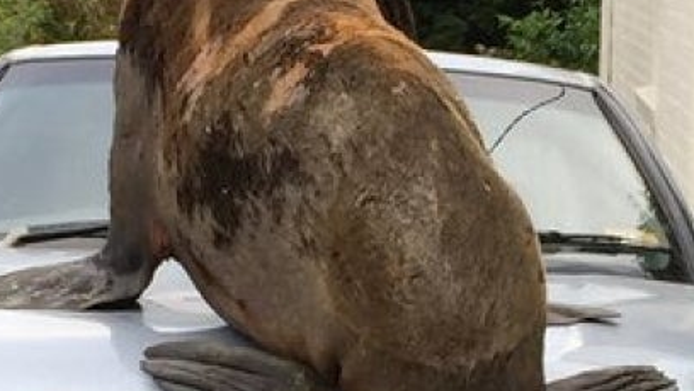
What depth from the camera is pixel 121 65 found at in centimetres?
571

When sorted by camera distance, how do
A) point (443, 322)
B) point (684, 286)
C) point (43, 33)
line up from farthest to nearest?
point (43, 33)
point (684, 286)
point (443, 322)

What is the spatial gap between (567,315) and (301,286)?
2.30ft

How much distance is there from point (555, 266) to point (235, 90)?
1113mm

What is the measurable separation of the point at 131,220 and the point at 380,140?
79 cm

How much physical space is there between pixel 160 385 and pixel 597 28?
68.1 feet

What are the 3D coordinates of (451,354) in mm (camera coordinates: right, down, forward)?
(176, 267, 4651)

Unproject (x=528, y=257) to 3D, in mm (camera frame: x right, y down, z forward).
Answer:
(314, 107, 4795)

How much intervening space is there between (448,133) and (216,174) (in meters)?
0.51

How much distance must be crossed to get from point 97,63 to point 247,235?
167 cm

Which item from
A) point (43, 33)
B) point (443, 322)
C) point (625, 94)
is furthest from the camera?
point (625, 94)

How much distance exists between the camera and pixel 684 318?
5.44 m

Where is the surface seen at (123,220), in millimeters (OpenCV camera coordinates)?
(-436, 48, 5418)

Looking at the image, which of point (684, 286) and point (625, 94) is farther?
point (625, 94)

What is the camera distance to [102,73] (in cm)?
654

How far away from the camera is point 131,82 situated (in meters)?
5.63

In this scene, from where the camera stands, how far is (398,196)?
15.5 ft

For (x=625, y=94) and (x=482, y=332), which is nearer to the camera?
(x=482, y=332)

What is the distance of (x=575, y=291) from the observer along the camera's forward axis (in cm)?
567

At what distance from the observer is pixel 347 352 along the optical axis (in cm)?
475

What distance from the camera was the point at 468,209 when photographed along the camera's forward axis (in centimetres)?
474

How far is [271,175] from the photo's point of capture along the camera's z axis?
4.94 metres

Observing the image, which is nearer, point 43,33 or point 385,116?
point 385,116
